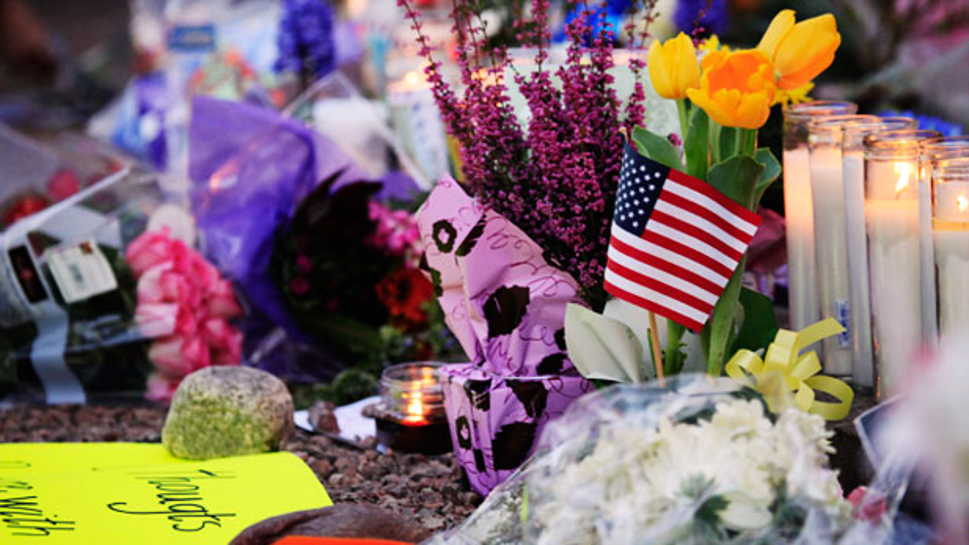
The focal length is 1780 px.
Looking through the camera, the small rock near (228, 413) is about 1539 millimetres away.
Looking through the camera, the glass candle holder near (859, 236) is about 1361 millimetres away.
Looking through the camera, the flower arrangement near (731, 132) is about 1233 millimetres away.
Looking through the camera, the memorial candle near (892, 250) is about 1317 millimetres away.
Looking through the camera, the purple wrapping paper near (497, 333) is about 1382 millimetres away.
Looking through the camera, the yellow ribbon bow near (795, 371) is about 1259 millimetres away.
